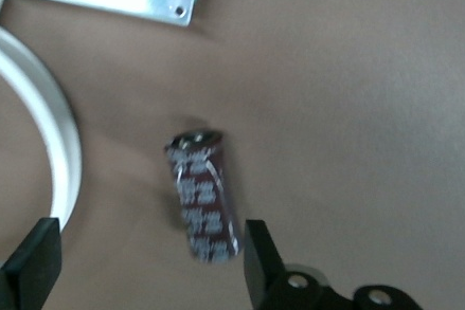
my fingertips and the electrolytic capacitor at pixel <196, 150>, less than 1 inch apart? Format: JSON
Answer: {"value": false}
